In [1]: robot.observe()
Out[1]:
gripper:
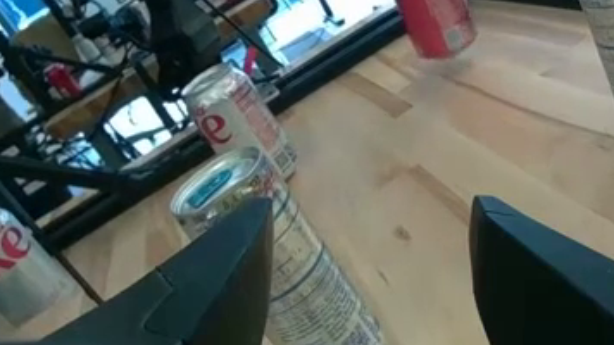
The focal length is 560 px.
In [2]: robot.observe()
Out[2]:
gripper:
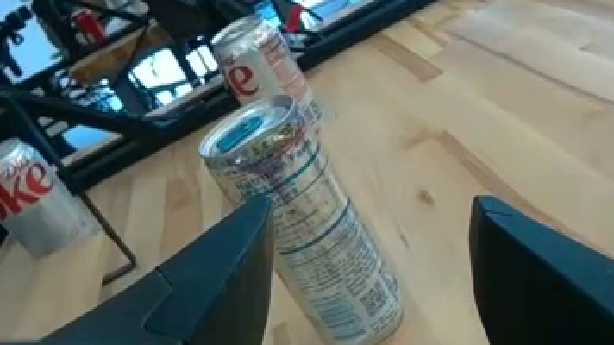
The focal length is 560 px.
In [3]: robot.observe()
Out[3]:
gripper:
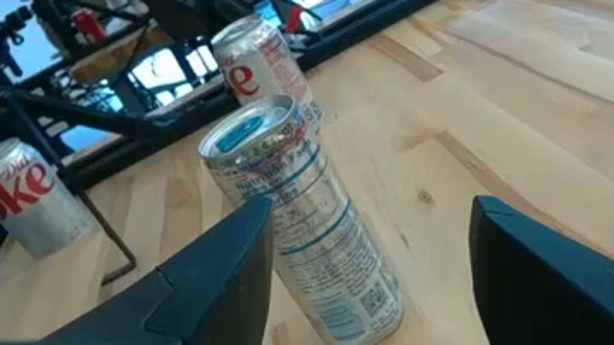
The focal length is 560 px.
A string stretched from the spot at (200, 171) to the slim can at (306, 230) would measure 37 centimetres.
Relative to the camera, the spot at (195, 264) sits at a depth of 8 centimetres.
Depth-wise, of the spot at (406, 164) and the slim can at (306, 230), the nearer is the slim can at (306, 230).
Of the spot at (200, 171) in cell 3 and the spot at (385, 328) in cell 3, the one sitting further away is the spot at (200, 171) in cell 3.
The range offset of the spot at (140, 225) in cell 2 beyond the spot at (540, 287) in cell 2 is 50 centimetres.
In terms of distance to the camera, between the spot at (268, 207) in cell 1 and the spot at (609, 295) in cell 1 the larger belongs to the spot at (268, 207) in cell 1.
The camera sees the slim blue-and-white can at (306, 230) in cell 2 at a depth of 26 centimetres.
